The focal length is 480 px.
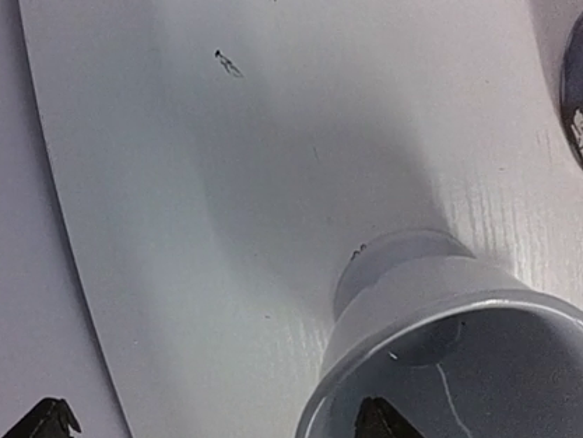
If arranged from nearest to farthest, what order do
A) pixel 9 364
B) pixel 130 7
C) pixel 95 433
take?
pixel 9 364 < pixel 130 7 < pixel 95 433

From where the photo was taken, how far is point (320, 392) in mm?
105

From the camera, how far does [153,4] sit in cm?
18.0

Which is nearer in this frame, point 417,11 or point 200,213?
point 417,11

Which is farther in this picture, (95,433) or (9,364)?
(95,433)

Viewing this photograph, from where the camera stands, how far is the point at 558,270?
191 mm

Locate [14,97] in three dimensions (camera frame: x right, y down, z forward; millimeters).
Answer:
(-125, -54, 185)

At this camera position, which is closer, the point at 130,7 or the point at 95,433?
the point at 130,7

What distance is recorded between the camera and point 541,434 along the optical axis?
0.124m

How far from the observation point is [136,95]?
7.44 inches

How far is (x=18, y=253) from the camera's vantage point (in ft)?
0.577

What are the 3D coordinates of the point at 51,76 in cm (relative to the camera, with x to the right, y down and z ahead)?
(-10.8, -6.4, 19.0)

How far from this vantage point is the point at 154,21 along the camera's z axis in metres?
0.182

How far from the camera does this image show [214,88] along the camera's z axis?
0.186 m

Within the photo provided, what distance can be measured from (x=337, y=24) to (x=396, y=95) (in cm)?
3.6

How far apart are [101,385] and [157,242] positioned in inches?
3.37

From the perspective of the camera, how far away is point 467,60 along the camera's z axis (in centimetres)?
17.6

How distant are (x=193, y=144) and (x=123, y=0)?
71mm

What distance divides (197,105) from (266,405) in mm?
140

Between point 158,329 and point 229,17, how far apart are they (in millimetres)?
142

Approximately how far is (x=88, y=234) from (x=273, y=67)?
11.1cm

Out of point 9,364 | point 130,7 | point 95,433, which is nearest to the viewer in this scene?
point 9,364

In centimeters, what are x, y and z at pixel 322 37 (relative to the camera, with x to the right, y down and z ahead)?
(1.3, -7.1, 17.8)
